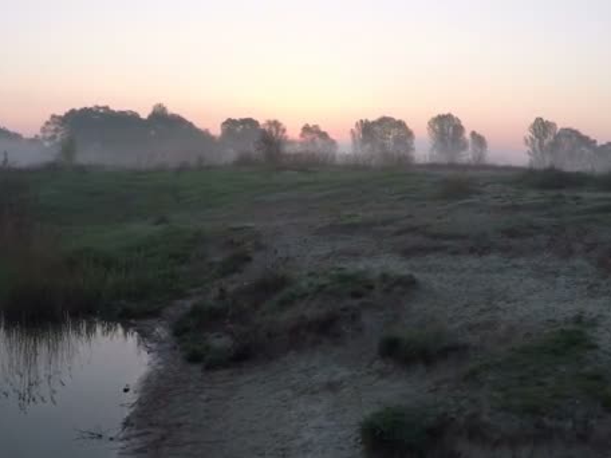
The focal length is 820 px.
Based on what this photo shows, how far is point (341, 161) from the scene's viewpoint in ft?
152

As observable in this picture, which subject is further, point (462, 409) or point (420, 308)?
point (420, 308)

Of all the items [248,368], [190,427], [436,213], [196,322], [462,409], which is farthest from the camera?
[436,213]

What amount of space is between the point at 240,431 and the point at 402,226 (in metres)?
10.2

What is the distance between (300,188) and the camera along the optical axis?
32.3 metres

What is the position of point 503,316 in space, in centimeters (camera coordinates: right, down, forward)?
(261, 116, 1097)

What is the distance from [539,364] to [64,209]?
27.0 metres

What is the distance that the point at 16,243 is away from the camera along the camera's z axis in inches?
606

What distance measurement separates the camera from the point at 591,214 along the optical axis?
17477 millimetres

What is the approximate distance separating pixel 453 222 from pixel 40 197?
21777mm

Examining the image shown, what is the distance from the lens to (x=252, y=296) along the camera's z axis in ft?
48.3

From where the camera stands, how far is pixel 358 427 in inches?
336

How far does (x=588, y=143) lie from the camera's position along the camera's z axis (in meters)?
71.0

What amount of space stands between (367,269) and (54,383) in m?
5.86

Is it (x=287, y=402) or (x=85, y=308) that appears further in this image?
(x=85, y=308)

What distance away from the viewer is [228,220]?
26.0 metres

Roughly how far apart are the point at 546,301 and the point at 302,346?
346 cm

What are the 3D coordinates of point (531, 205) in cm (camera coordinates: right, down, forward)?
(531, -55, 1953)

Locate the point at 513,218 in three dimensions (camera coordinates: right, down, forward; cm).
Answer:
(443, -21, 1762)

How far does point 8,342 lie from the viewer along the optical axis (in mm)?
12955

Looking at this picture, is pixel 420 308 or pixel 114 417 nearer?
pixel 114 417

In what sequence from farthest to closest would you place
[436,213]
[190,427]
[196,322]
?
[436,213], [196,322], [190,427]

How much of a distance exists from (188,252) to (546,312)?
1118cm
